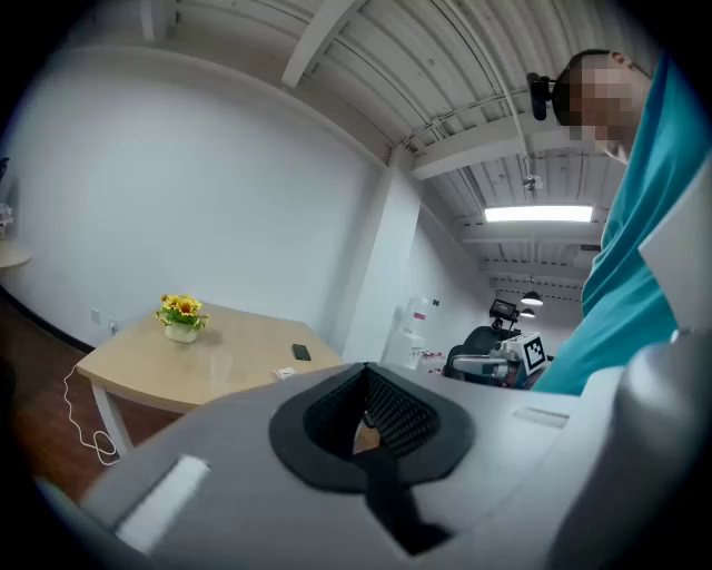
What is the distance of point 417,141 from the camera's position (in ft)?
5.04

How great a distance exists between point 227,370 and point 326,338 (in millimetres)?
1162

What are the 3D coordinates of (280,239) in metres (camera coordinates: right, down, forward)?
(-0.589, -0.342, 1.238)

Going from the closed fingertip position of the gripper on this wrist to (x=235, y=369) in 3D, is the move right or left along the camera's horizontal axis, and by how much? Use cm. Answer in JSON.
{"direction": "left", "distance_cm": 41.4}

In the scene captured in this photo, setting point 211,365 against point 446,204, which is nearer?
point 211,365

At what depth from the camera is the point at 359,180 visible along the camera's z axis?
1.57 meters

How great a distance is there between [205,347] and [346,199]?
154.1 cm

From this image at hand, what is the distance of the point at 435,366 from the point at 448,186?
2.86 m

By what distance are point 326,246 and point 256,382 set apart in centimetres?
120.4

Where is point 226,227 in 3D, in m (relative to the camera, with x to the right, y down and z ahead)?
(-0.927, -0.400, 1.002)

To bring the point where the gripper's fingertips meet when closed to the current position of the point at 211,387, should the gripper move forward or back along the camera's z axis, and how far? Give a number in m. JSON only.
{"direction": "forward", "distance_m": 0.222}

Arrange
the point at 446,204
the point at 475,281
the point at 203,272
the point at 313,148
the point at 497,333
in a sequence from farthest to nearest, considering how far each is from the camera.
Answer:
1. the point at 475,281
2. the point at 446,204
3. the point at 313,148
4. the point at 203,272
5. the point at 497,333

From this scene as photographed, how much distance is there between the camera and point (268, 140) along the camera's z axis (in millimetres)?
1040

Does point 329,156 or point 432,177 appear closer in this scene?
point 329,156

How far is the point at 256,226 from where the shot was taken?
112.0 centimetres

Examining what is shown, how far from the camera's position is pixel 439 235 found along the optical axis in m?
2.54

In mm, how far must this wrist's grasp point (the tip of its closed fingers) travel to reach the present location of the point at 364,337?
1488

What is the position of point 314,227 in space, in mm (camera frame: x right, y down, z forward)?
(-357, -478, 1379)

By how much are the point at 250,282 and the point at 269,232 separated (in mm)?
406

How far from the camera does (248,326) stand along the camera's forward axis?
2.787 feet

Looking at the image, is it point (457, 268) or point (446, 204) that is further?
point (457, 268)

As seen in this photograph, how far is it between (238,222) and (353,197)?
1.05 m

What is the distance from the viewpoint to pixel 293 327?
3.675 feet

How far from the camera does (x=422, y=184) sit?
1816mm

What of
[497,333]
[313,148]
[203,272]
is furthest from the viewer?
[313,148]

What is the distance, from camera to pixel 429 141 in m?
1.50

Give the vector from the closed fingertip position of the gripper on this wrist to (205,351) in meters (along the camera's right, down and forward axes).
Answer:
(-0.555, 0.193, 0.357)
